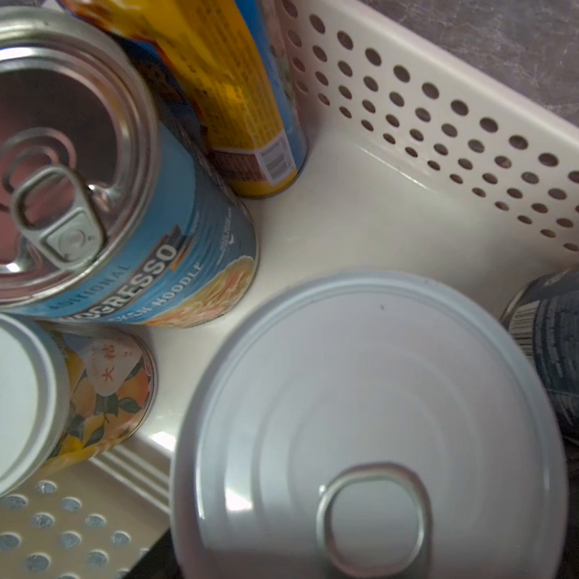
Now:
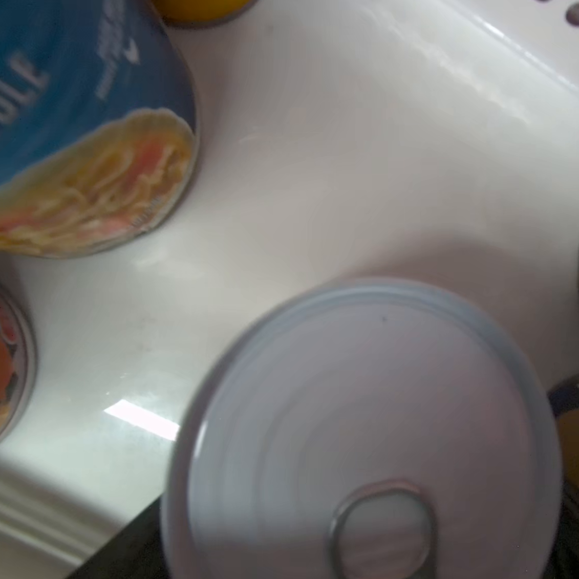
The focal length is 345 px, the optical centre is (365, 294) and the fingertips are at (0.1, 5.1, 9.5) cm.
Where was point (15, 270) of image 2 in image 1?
[151, 335]
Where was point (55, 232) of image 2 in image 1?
[184, 319]
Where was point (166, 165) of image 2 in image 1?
[239, 281]
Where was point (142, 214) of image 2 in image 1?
[224, 306]
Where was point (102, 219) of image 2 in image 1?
[206, 311]
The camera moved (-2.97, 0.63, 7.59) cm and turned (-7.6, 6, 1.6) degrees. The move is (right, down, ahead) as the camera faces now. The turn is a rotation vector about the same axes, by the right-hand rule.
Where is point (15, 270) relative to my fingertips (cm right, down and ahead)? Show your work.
In image 1: (151, 335)
Lens distortion: small
Corrected for the turn = (151, 335) rotated by (7.6, -6, -1.6) degrees = (100, 297)
Disparity in x = 100 - 15 = 85 px
Pixels from centre = 100 - 365 = -265 px
Depth = (focal length * move right - pixels from centre * move ahead) / disparity = (345 * (-2.97) - (-265) * 7.59) / 85 = (-1024.65 - (-2011.35)) / 85 = 986.7 / 85 = 11.6 cm
Right of the camera = (x - centre x) * depth / focal length = (15 - 365) * 11.6 / 345 = -11.8 cm
Down from the camera = (y - centre y) * depth / focal length = (270 - 294) * 11.6 / 345 = -0.8 cm
Offset = (right, down, depth) - fingertips = (-11.8, -0.8, 11.6) - (0.1, 5.1, 9.5) = (-11.9, -5.9, 2.1) cm
Is that point where the fingertips would close? no
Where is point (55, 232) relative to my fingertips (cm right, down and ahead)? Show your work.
In image 1: (184, 319)
Lens distortion: small
Corrected for the turn = (184, 319) rotated by (7.6, -6, -1.6) degrees = (136, 279)
Disparity in x = 136 - 55 = 81 px
Pixels from centre = 136 - 365 = -229 px
Depth = (focal length * move right - pixels from centre * move ahead) / disparity = (345 * (-2.97) - (-229) * 7.59) / 81 = (-1024.65 - (-1738.11)) / 81 = 713.46 / 81 = 8.8 cm
Right of the camera = (x - centre x) * depth / focal length = (55 - 365) * 8.8 / 345 = -7.9 cm
Down from the camera = (y - centre y) * depth / focal length = (232 - 294) * 8.8 / 345 = -1.6 cm
Offset = (right, down, depth) - fingertips = (-7.9, -1.6, 8.8) - (0.1, 5.1, 9.5) = (-8.0, -6.7, -0.7) cm
Is that point where the fingertips would close? no
